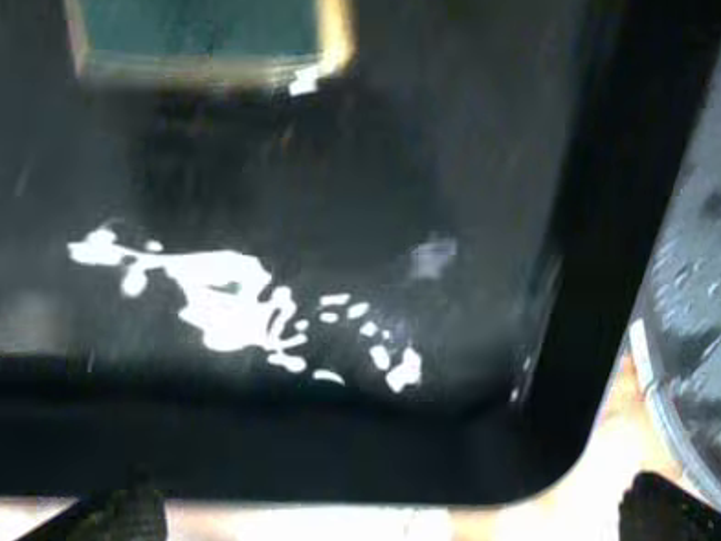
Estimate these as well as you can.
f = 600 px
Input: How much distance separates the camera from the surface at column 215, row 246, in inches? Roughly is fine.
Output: 6 in
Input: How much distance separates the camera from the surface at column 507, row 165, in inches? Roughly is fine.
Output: 6 in
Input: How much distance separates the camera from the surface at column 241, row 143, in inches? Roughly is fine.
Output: 6 in
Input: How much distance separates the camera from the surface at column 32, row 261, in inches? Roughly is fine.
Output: 6 in
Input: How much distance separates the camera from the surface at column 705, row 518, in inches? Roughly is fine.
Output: 3 in
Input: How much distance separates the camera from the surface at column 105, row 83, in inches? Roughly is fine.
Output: 6 in
